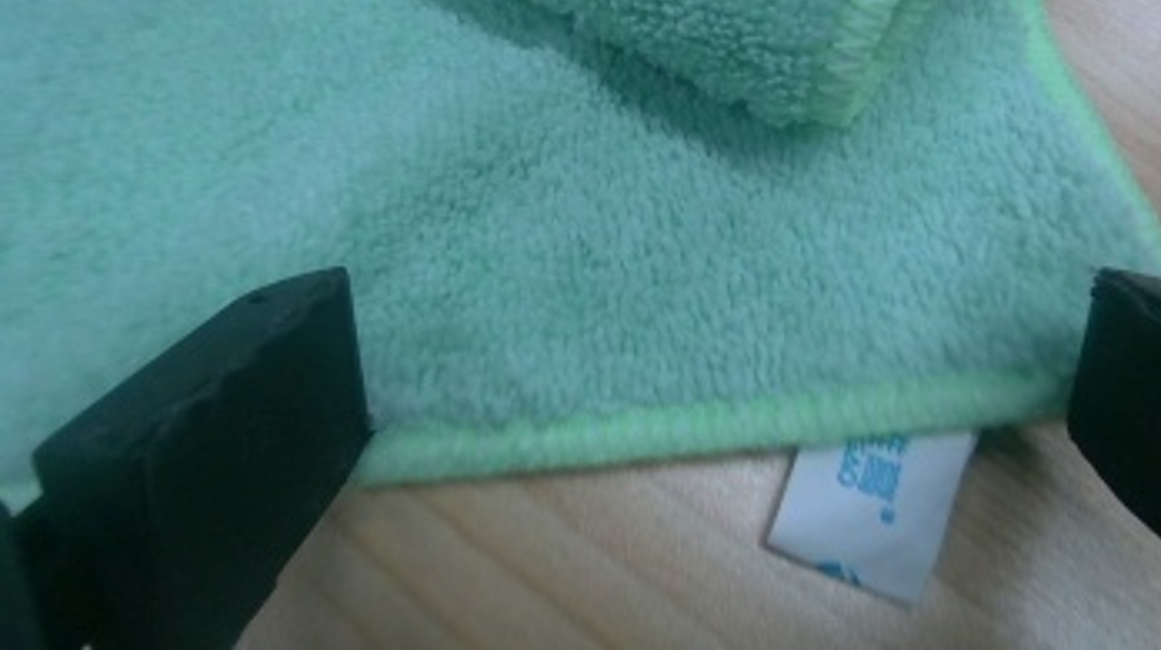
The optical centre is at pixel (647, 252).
What is the position of the small white care label in millimeters, measured from the camera along the axes x right, y up, z backward?
(30, -33, -98)
